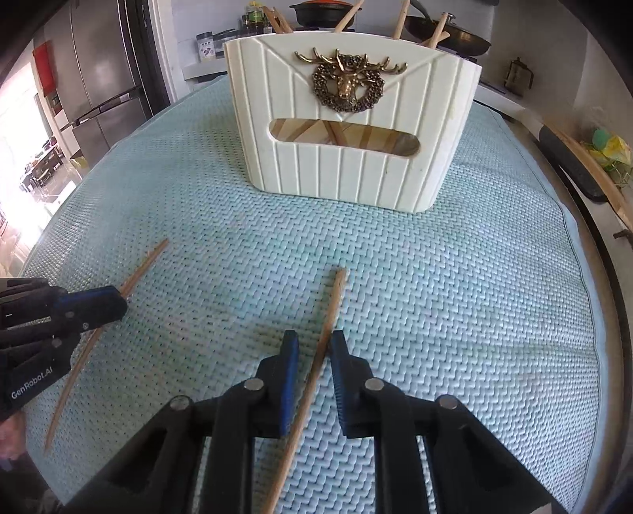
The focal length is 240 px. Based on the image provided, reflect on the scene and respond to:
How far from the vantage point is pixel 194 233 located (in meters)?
0.17

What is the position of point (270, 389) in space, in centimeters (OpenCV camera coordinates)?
(-1.4, 3.9, 7.5)

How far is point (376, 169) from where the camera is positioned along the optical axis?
151mm

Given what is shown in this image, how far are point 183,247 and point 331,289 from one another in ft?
0.38

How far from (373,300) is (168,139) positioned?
1.170 feet

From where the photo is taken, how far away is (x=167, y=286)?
0.15 m

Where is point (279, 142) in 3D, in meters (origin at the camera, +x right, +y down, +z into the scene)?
(-0.022, -0.089, 0.147)

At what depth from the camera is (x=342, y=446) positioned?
0.10 m

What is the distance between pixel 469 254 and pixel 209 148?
0.29m

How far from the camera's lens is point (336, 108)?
11.6 centimetres

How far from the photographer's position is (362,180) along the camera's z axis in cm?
16.2

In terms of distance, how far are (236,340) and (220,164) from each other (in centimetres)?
18.6

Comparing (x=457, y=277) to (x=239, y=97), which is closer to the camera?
(x=239, y=97)

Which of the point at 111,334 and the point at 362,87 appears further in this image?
the point at 111,334

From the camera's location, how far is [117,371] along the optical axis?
0.11 m

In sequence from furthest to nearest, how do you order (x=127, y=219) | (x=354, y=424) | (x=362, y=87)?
(x=127, y=219), (x=362, y=87), (x=354, y=424)

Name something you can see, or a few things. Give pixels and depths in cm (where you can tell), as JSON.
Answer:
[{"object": "pot", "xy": [316, 5]}, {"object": "fridge", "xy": [99, 79]}, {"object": "mat", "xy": [474, 297], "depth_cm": 14.1}, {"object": "wooden board", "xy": [594, 174]}, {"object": "cream utensil holder", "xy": [356, 166], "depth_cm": 15.2}]

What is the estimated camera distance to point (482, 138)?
28.3cm
